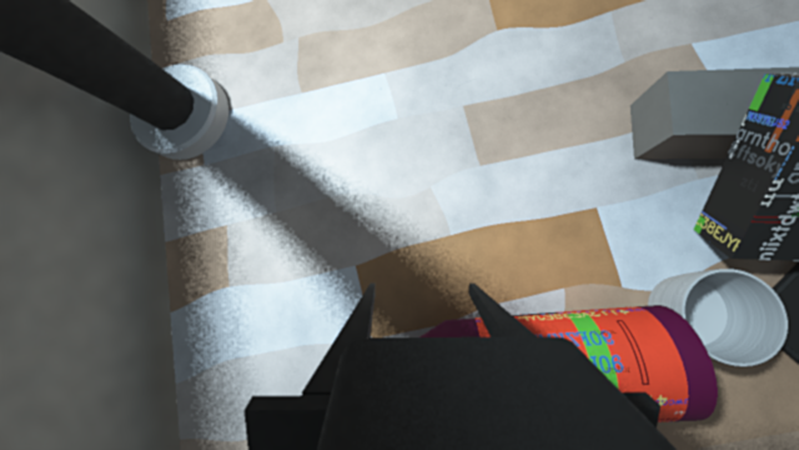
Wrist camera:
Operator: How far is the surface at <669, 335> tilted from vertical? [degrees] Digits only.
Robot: 54
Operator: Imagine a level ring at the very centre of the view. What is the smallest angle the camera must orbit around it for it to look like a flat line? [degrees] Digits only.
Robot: 78
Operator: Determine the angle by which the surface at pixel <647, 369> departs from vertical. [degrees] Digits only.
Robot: 83
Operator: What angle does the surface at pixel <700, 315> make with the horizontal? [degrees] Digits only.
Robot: 0
